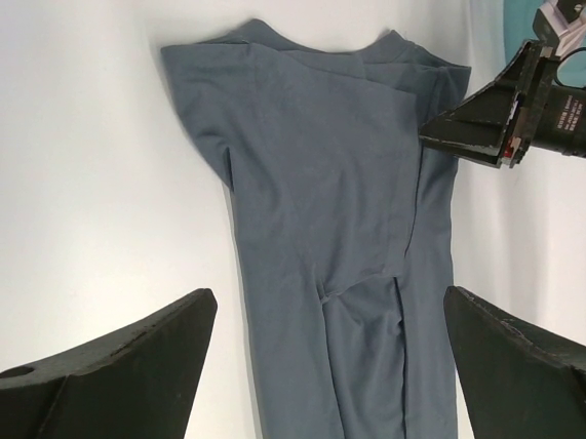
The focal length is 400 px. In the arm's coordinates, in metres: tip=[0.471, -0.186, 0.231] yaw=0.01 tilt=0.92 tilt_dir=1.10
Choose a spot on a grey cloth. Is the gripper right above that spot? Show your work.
Grey cloth: pixel (306, 130)
Where the gripper would land: (194, 244)
Gap right in the picture ≈ 0.099 m
Gap up in the picture ≈ 0.098 m
Picture right, in the arm's axes = (cos(yaw), sin(yaw)) = (cos(0.01), sin(0.01)) = (1.000, 0.010)
Picture up, in the arm's axes = (-sin(yaw), cos(yaw)) = (-0.010, 1.000)
Move = gap right · picture right + gap up · picture up = 0.099 · (1.000, 0.010) + 0.098 · (-0.010, 1.000) = (0.098, 0.099) m
New position = tip + move = (0.471, -0.186) + (0.098, 0.099) = (0.569, -0.087) m
Distance to move = √(0.098² + 0.099²) = 0.139 m
Lined up (within 0.02 m)? 0.139 ≥ 0.02, so no
